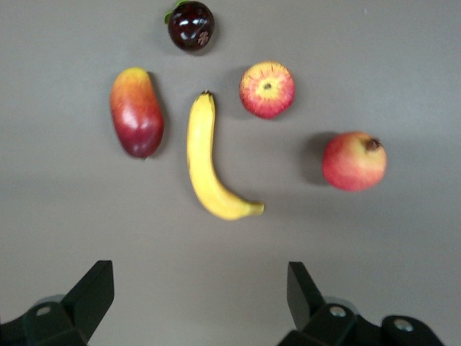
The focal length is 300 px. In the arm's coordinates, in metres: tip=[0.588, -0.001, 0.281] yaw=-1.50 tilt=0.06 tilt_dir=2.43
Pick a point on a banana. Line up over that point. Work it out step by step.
Banana: at (224, 204)
Spot straight below the gripper: (219, 186)
Error right in the picture: about 0.006 m
Error up in the picture: about -0.025 m
Picture right, in the arm's axes = (cos(yaw), sin(yaw)) = (cos(-1.50), sin(-1.50)) = (0.071, -0.997)
Picture up, in the arm's axes = (-sin(yaw), cos(yaw)) = (0.997, 0.071)
Move = error right * picture right + error up * picture up = 0.006 * (0.071, -0.997) + (-0.025) * (0.997, 0.071) = (-0.024, -0.008) m
Goal = tip + move = (0.588, -0.001) + (-0.024, -0.008) = (0.564, -0.009) m
Distance to move = sqrt((-0.024)^2 + (-0.008)^2) = 0.025 m
Lined up before the move (within 0.02 m)? 0.025 >= 0.02, so no
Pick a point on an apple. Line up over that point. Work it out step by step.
Apple: at (355, 155)
Spot straight below the gripper: (219, 186)
Error right in the picture: about 0.169 m
Error up in the picture: about 0.046 m
Picture right, in the arm's axes = (cos(yaw), sin(yaw)) = (cos(-1.50), sin(-1.50)) = (0.071, -0.997)
Picture up, in the arm's axes = (-sin(yaw), cos(yaw)) = (0.997, 0.071)
Move = error right * picture right + error up * picture up = 0.169 * (0.071, -0.997) + 0.046 * (0.997, 0.071) = (0.058, -0.165) m
Goal = tip + move = (0.588, -0.001) + (0.058, -0.165) = (0.646, -0.166) m
Distance to move = sqrt(0.058^2 + (-0.165)^2) = 0.175 m
Lined up before the move (within 0.02 m)? 0.175 >= 0.02, so no
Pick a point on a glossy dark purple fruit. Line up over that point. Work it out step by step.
Glossy dark purple fruit: at (189, 22)
Spot straight below the gripper: (219, 186)
Error right in the picture: about -0.032 m
Error up in the picture: about 0.212 m
Picture right, in the arm's axes = (cos(yaw), sin(yaw)) = (cos(-1.50), sin(-1.50)) = (0.071, -0.997)
Picture up, in the arm's axes = (-sin(yaw), cos(yaw)) = (0.997, 0.071)
Move = error right * picture right + error up * picture up = -0.032 * (0.071, -0.997) + 0.212 * (0.997, 0.071) = (0.209, 0.047) m
Goal = tip + move = (0.588, -0.001) + (0.209, 0.047) = (0.797, 0.046) m
Distance to move = sqrt(0.209^2 + 0.047^2) = 0.214 m
Lined up before the move (within 0.02 m)? 0.214 >= 0.02, so no
